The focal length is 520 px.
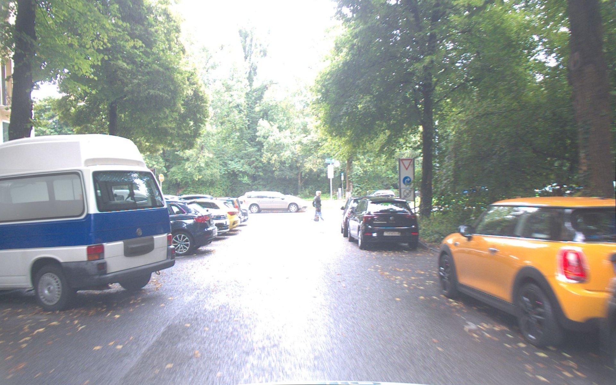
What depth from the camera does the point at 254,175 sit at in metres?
78.4

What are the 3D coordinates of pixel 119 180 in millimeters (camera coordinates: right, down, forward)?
(-2782, -121, 7453)

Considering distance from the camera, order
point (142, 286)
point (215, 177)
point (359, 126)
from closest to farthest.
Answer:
point (142, 286), point (359, 126), point (215, 177)

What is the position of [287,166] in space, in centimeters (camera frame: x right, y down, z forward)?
(-386, -332, 7761)

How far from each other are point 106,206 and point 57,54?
315 inches

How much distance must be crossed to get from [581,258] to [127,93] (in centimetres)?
1828

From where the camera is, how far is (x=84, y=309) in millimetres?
6995

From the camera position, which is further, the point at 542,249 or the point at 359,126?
the point at 359,126

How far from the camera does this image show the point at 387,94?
20293mm

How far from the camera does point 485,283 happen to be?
21.1 feet

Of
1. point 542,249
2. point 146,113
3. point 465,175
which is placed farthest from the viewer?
point 146,113

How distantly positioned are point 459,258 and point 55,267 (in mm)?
5397

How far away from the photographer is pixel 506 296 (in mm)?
5935

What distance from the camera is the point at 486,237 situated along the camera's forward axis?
6589 mm

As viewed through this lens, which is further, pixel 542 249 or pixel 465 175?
pixel 465 175

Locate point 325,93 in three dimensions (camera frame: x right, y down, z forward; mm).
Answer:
(478, -3525, 19954)

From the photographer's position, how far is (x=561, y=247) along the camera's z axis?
4963mm

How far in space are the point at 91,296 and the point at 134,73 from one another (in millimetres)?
13777

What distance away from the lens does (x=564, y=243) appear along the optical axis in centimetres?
502

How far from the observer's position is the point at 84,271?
6.76 m

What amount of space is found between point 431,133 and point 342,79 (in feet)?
13.3

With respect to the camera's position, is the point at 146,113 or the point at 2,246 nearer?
the point at 2,246

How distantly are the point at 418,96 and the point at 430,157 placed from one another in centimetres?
237
